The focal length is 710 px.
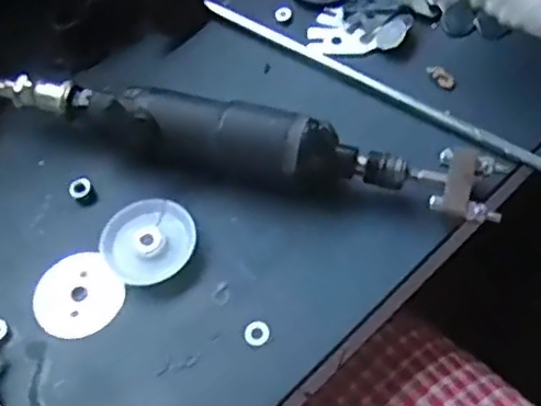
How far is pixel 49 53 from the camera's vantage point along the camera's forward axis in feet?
1.49

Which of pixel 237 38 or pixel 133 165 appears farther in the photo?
pixel 237 38

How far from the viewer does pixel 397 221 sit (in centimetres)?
36.4

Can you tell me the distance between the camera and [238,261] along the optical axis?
37.6 centimetres

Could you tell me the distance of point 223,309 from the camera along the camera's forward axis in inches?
14.26

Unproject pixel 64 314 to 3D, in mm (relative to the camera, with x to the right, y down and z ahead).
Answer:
(-105, 57, 367)

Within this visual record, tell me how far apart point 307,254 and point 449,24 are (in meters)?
0.19

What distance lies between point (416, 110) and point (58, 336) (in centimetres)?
23.6

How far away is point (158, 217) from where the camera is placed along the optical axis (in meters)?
0.38

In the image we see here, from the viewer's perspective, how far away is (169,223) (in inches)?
14.98

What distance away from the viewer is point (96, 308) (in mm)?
367

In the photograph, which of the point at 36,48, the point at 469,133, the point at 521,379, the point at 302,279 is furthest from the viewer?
the point at 521,379

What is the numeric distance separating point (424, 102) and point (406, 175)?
0.07m

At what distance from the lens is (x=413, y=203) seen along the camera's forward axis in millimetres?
365

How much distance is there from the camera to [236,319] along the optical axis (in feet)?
1.18

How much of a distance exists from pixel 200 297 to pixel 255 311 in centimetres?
3.0

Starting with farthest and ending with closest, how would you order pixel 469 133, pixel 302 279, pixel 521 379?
pixel 521 379, pixel 469 133, pixel 302 279

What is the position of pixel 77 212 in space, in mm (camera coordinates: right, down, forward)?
(-108, 5, 403)

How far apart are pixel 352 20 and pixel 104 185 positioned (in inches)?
7.52

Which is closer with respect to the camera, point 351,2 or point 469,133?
point 469,133

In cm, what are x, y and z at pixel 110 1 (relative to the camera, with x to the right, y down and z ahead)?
(-10.2, -12.8, 45.7)

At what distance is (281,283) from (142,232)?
79 millimetres

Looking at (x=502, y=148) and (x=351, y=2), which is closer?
(x=502, y=148)
